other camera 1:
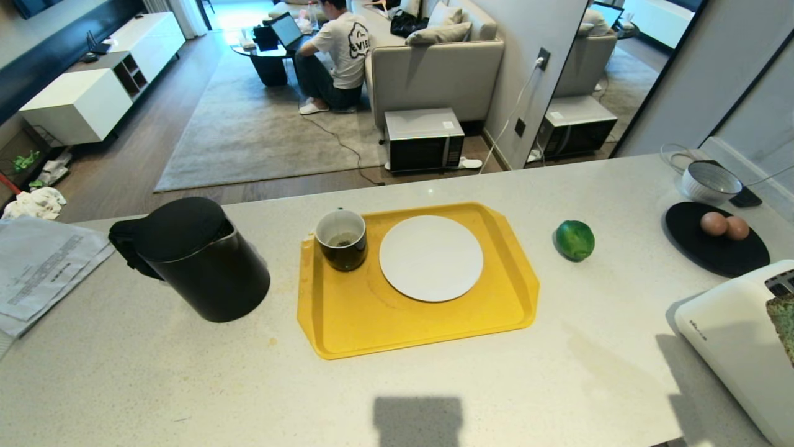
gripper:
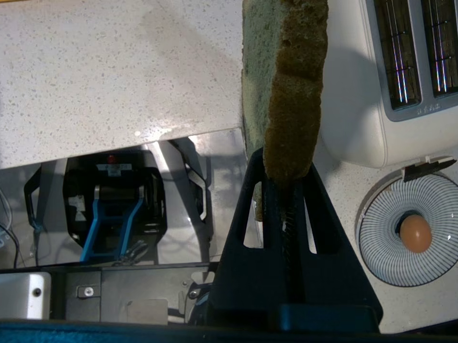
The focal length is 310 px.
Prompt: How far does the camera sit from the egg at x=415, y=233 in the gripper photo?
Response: 46.6 cm from the camera.

